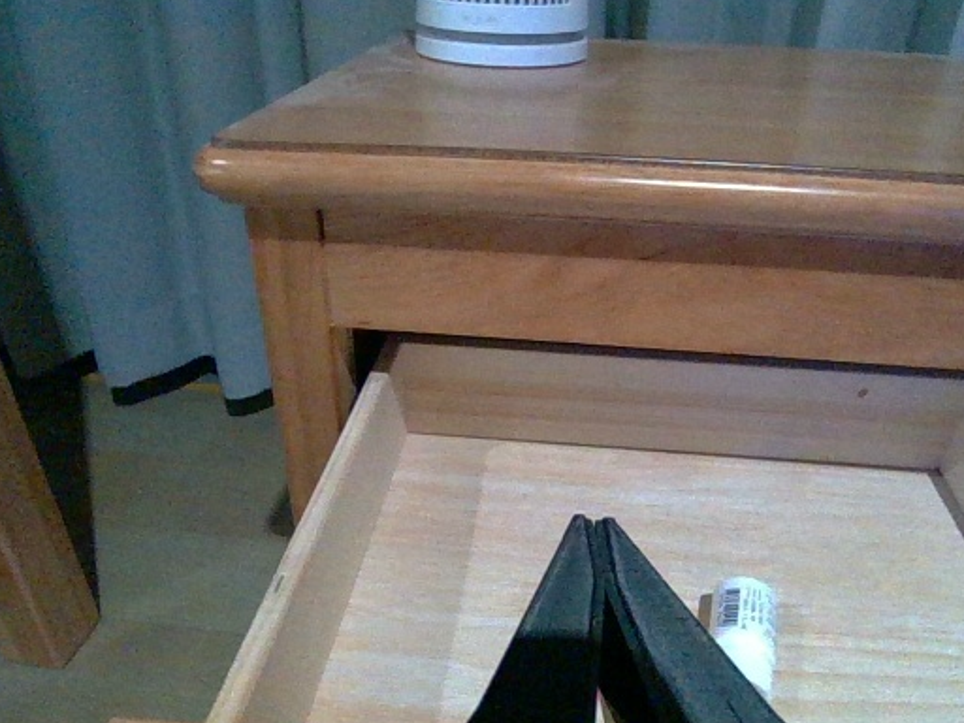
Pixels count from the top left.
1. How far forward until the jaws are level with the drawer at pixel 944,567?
roughly 0.192m
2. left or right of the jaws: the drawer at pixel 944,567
right
